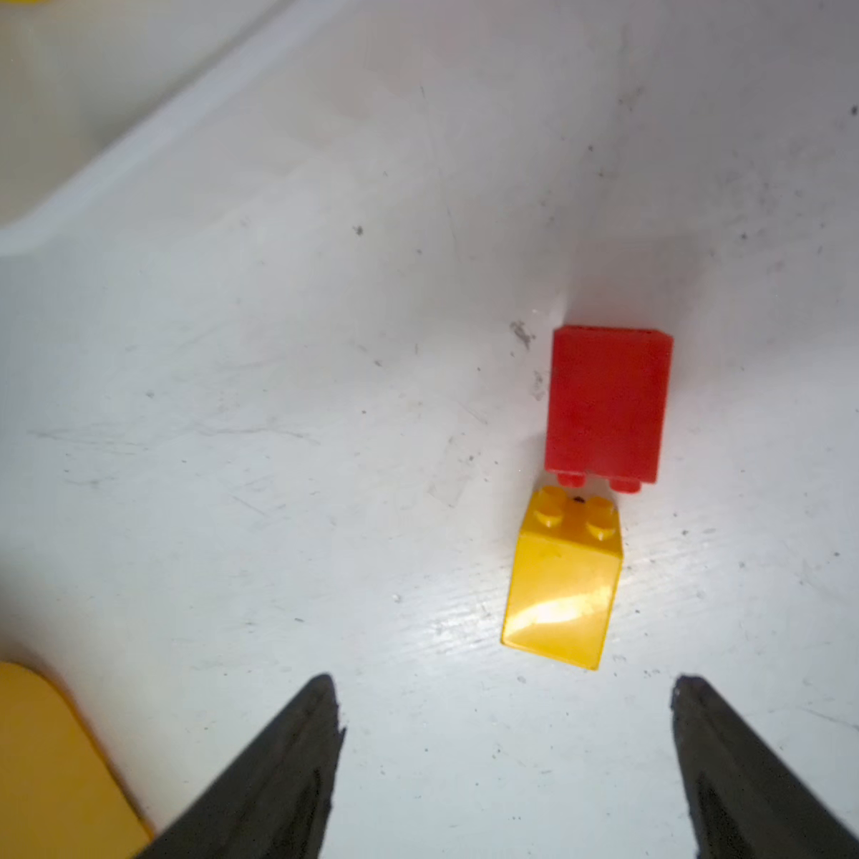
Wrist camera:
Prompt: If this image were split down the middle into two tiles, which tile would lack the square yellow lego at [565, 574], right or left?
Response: left

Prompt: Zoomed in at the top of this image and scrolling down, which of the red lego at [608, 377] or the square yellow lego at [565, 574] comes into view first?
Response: the red lego

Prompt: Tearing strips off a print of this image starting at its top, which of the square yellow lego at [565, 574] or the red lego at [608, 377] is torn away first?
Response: the red lego

